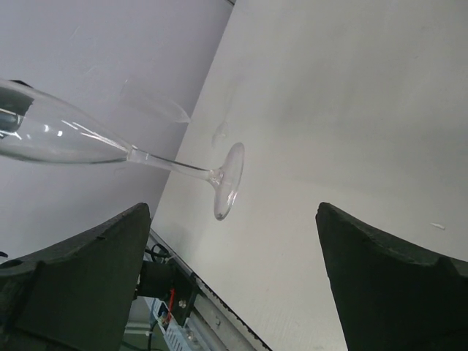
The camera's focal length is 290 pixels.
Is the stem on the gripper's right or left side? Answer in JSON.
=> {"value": "left"}
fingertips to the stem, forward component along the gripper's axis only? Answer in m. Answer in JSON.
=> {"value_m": 0.076}
